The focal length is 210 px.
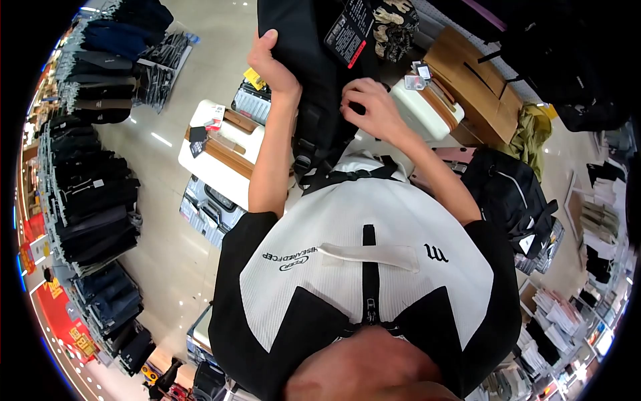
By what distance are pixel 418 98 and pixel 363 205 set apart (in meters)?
0.796

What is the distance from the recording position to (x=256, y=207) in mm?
346

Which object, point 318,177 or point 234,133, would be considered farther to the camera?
point 234,133

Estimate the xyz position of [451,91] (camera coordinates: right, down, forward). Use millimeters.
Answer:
(634, -584, 796)

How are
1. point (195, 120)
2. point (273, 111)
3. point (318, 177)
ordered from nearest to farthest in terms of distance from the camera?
point (273, 111), point (318, 177), point (195, 120)

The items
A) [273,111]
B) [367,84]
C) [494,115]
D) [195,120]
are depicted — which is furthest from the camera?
[494,115]

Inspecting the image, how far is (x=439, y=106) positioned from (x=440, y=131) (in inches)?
4.86

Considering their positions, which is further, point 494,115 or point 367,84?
point 494,115

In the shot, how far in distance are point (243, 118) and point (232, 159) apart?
0.543 feet

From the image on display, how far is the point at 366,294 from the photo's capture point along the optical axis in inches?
7.10

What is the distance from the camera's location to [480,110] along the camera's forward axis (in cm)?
81.1

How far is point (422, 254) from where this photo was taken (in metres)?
0.219

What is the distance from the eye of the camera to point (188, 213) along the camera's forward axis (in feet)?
3.042

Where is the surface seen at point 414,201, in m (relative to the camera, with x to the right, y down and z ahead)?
(0.145, -0.006, 0.328)

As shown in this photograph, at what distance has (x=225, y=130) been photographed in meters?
0.688

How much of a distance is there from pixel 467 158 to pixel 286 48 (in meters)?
0.934

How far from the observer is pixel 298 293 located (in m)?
0.181

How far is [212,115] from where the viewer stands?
0.682 meters

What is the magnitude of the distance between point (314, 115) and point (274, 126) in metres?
0.069

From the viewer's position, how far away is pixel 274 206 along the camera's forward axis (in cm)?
36.1

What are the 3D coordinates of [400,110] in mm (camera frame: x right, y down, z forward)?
(381, -501, 956)

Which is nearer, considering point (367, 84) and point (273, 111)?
point (273, 111)

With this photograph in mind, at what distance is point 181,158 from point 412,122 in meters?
1.181
